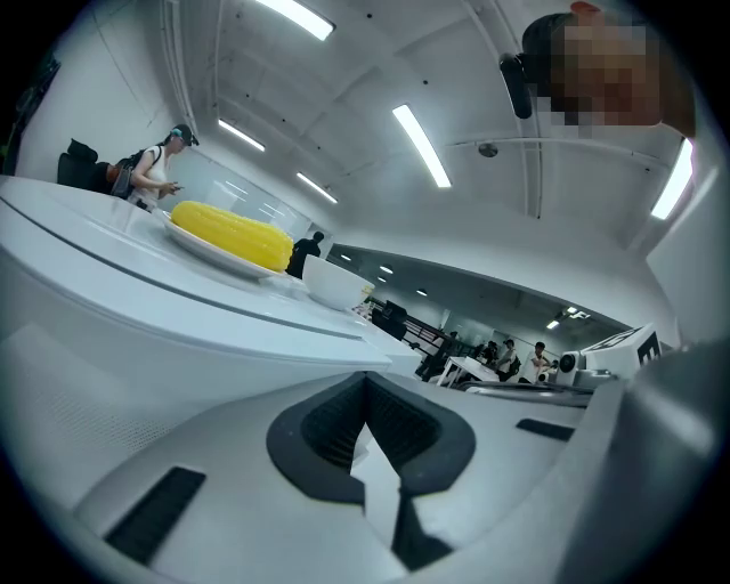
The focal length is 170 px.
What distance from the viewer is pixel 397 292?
16.686 feet

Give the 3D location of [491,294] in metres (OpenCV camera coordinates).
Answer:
(3.485, 0.140, 4.105)

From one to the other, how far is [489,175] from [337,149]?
3265 mm

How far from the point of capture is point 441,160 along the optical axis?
2.371 m

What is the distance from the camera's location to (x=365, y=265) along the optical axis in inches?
212.36

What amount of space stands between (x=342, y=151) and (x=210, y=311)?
15.061 feet

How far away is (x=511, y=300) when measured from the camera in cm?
395.5

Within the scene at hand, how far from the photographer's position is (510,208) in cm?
229.6

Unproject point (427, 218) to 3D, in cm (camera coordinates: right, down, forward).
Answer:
(133.9, -151.7, 338.1)

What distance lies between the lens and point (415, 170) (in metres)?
2.923

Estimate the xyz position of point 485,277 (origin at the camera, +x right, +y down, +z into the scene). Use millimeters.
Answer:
(1984, -197, 2476)

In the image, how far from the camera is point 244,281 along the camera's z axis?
5.35 inches

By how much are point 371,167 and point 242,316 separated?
14.260 ft

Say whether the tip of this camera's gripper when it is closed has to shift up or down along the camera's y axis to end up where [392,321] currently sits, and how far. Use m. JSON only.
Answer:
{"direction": "down", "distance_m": 0.297}

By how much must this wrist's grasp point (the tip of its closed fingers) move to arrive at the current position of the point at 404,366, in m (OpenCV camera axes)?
(0.035, 0.028, 0.061)

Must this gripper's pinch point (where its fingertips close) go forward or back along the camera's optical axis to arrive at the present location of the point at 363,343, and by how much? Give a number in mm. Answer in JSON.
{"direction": "forward", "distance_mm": 35}

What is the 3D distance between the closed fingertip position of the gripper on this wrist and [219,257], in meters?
0.150

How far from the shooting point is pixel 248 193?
3706mm

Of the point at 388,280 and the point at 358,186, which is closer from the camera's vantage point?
the point at 358,186

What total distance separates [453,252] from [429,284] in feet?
6.206

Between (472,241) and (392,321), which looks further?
(472,241)

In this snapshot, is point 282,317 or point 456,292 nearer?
point 282,317

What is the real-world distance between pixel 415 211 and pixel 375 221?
1.140 m

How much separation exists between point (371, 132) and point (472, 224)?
2.527 m

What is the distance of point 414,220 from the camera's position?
357.9 centimetres

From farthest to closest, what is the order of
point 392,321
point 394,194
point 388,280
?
point 388,280
point 394,194
point 392,321

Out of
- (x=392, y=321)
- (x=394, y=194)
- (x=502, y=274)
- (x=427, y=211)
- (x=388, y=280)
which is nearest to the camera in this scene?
(x=392, y=321)
